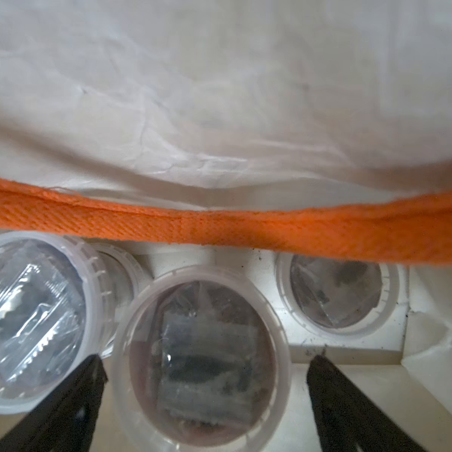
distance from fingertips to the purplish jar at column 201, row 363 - 0.003 m
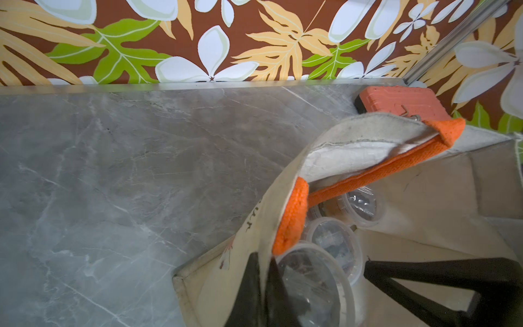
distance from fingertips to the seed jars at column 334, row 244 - 0.146 m
